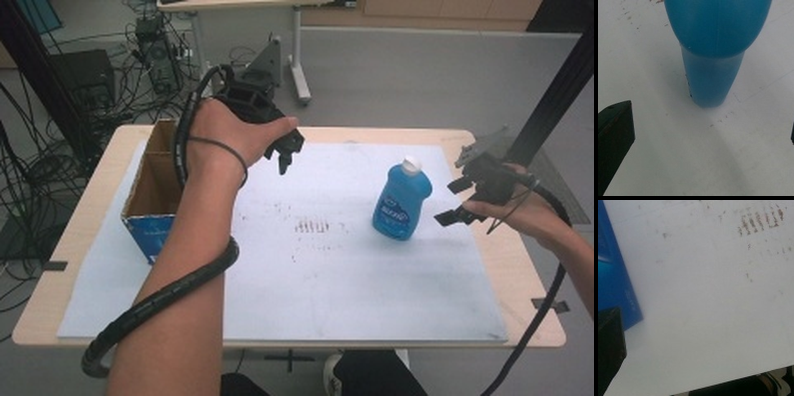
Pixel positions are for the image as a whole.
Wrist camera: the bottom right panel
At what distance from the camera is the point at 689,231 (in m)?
0.355

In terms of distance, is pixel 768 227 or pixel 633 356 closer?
pixel 768 227

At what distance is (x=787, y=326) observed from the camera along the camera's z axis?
0.363 m

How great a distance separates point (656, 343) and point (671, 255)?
146 millimetres

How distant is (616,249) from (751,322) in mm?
241

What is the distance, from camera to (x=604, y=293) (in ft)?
0.883

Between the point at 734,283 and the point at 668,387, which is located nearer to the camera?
the point at 734,283

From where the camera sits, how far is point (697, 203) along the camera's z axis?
34.9 cm

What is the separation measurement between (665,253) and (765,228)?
6.31 inches

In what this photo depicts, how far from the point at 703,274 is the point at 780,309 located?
13.6 cm

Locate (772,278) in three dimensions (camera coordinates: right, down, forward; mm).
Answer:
(121, -30, 355)

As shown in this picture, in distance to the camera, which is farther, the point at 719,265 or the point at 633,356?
the point at 633,356

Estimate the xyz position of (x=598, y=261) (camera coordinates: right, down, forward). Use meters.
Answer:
(-0.118, -0.043, 0.276)

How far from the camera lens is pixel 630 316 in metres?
0.325

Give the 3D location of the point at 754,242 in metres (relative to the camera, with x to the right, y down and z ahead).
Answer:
(0.092, -0.086, 0.351)

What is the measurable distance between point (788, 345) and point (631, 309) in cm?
25.6

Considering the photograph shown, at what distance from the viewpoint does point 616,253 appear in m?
0.343

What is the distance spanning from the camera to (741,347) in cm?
37.1

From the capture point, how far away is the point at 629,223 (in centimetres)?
35.8

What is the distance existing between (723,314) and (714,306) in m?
0.019

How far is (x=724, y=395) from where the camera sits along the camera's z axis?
18.89 inches
